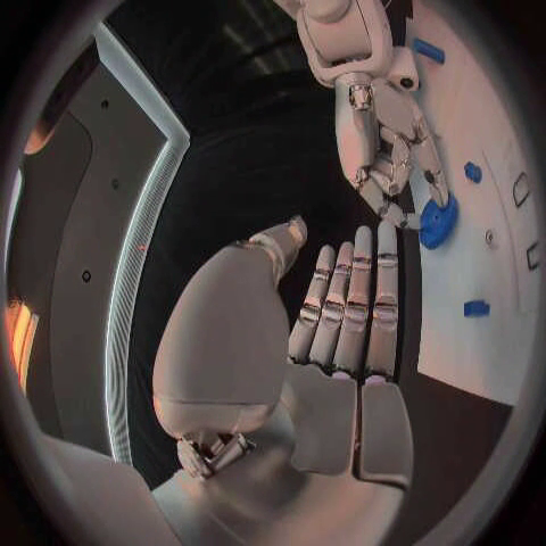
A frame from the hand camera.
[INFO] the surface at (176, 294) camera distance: 64 centimetres
